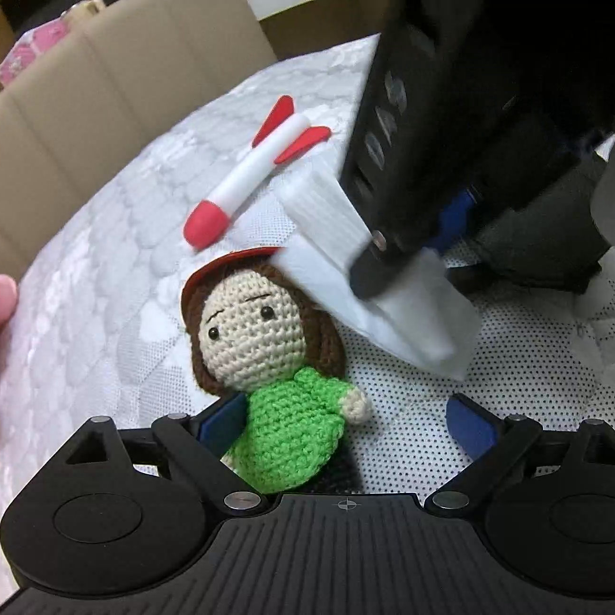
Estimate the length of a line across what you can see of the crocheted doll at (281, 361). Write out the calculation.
True size: about 5.6 cm
Endpoints: (212, 394), (338, 336)
Size in pixels = sqrt((338 - 212)^2 + (394 - 336)^2) = 139 px
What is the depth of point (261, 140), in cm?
27.1
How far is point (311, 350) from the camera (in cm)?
13.6
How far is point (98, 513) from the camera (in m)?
0.046
